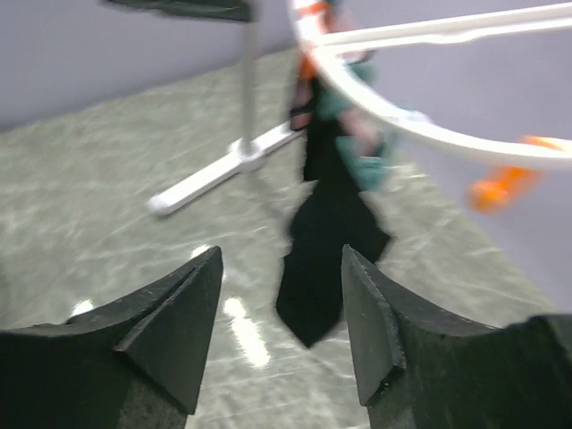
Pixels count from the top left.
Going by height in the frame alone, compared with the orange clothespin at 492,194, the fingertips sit lower.
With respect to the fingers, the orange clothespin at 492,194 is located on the right.
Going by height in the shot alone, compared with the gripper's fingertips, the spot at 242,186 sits higher.
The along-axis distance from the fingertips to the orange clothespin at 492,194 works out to 5.8 cm.
